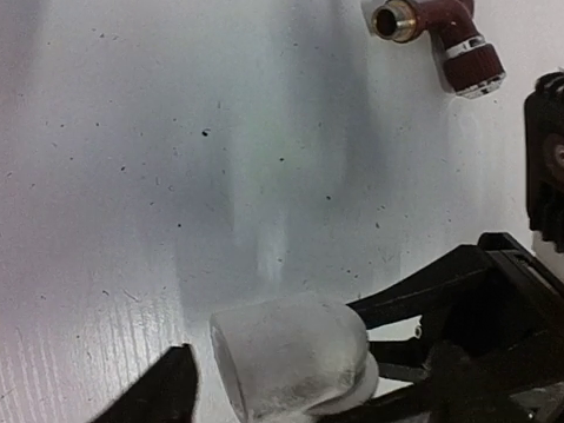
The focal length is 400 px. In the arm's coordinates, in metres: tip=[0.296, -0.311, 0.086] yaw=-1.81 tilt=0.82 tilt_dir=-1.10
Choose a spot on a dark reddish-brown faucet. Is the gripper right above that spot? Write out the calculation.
Dark reddish-brown faucet: pixel (473, 70)
Going straight down, the gripper lands at: (195, 292)
Error right in the picture ≈ 0.165 m
Error up in the picture ≈ 0.117 m
Picture right, in the arm's axes = (cos(yaw), sin(yaw)) = (cos(-1.81), sin(-1.81)) = (-0.237, -0.972)
Picture up, in the arm's axes = (-sin(yaw), cos(yaw)) = (0.972, -0.237)
Move = error right × picture right + error up × picture up = 0.165 × (-0.237, -0.972) + 0.117 × (0.972, -0.237) = (0.075, -0.188) m
Goal = tip + move = (0.296, -0.311) + (0.075, -0.188) = (0.371, -0.499) m
Length of the move = √(0.075² + (-0.188)²) = 0.202 m
Lined up (within 0.02 m)? 0.202 ≥ 0.02, so no
